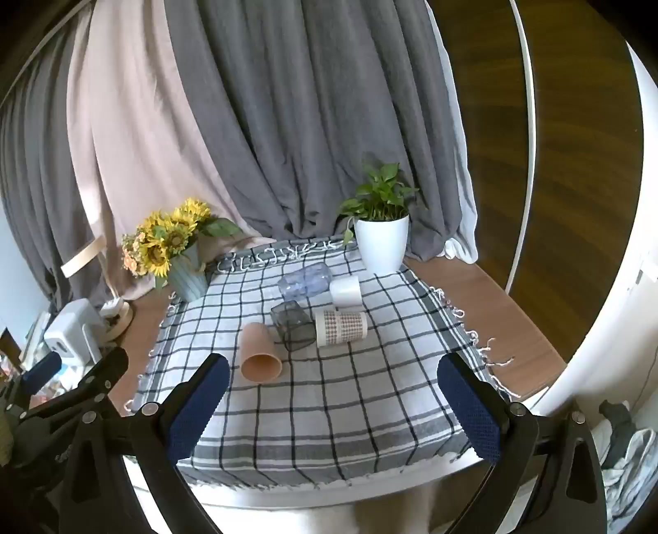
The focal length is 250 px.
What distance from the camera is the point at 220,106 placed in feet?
1.57

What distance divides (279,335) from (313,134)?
48.5 centimetres

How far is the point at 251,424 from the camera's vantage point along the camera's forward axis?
354 mm

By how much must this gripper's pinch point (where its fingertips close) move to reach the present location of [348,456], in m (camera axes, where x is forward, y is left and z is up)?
(0.171, -0.022, -0.213)

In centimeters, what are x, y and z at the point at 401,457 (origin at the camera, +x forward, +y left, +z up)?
(30.9, -10.6, -26.6)

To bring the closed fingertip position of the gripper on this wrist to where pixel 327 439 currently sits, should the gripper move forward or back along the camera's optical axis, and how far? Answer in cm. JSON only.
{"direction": "forward", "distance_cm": 19.7}

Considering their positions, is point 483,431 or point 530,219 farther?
point 530,219

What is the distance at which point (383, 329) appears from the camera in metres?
0.50

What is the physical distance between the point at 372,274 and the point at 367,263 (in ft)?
0.10

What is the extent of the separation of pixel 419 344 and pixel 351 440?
0.22 m

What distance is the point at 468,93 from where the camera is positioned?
0.43m

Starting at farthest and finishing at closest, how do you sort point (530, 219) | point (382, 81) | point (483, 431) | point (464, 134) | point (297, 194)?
1. point (297, 194)
2. point (464, 134)
3. point (382, 81)
4. point (530, 219)
5. point (483, 431)

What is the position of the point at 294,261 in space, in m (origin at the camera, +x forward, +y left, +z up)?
(0.766, 0.115, 0.064)

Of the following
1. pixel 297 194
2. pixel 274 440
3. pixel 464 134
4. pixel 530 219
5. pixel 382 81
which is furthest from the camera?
pixel 297 194

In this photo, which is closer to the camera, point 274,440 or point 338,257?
point 274,440

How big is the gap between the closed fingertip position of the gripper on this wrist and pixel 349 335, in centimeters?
33.5

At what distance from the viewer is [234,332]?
0.54 metres

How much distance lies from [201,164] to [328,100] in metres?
0.41

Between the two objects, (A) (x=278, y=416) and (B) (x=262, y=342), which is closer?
(A) (x=278, y=416)

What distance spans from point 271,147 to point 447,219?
0.51 m

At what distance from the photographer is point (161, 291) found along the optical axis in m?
0.75

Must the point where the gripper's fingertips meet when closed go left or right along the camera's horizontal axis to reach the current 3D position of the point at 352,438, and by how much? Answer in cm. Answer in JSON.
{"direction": "right", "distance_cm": 2.9}

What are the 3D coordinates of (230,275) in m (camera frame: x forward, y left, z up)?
(0.754, 0.321, 0.021)

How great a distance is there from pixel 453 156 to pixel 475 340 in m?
0.44

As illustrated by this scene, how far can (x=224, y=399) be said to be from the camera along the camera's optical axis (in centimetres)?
39.7

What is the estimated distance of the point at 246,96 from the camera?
485 mm

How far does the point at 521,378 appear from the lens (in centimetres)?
34.1
